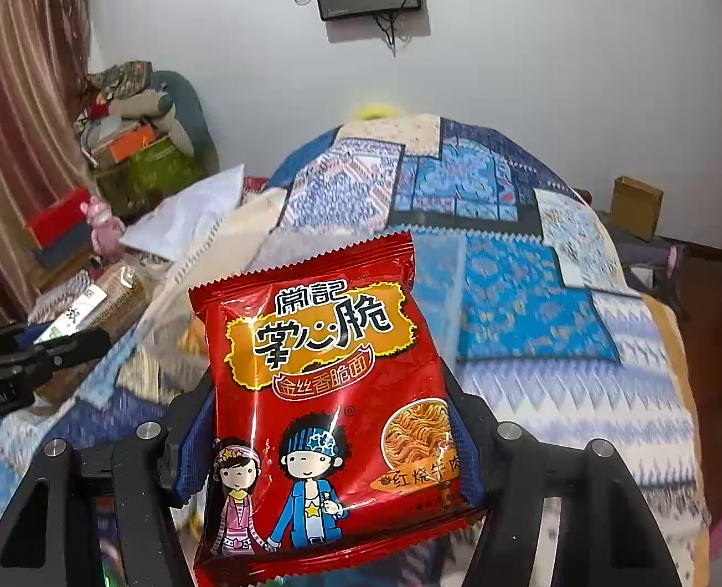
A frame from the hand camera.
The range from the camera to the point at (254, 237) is 19.6 inches.
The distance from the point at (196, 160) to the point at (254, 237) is 53.4 inches.
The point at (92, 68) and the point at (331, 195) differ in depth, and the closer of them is the point at (331, 195).
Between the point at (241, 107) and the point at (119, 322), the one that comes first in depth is the point at (119, 322).
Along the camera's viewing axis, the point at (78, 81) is 46.3 inches out.
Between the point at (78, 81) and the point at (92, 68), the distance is 6.3 inches.
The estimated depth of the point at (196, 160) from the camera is 59.6 inches.
